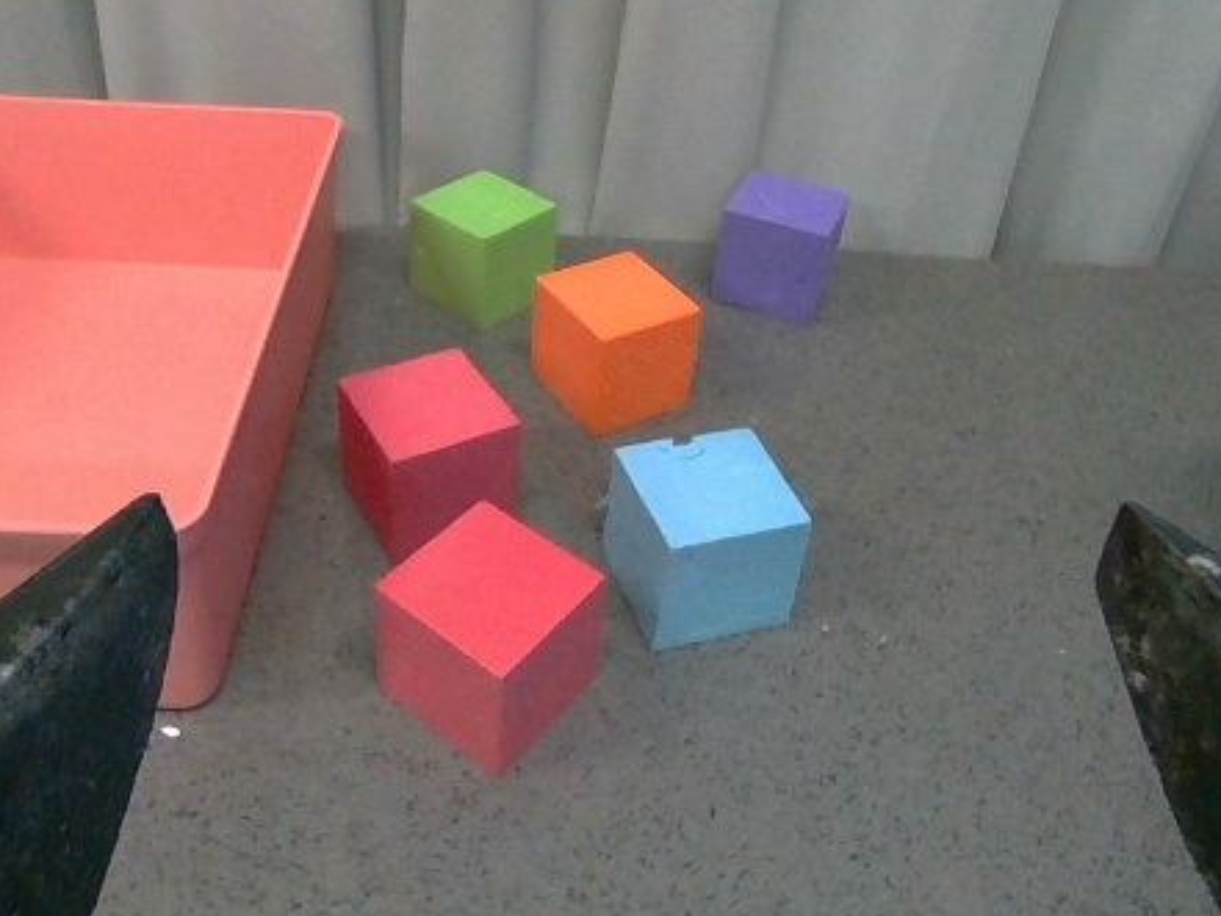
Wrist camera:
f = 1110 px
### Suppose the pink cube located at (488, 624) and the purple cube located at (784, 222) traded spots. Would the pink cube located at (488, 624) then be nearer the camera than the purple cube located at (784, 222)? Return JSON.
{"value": "no"}

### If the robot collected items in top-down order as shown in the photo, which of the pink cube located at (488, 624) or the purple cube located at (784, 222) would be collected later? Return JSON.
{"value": "the pink cube"}

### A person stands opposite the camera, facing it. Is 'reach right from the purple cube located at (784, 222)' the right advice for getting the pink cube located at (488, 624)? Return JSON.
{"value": "yes"}

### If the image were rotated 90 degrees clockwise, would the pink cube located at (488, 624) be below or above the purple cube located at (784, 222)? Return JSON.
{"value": "above"}

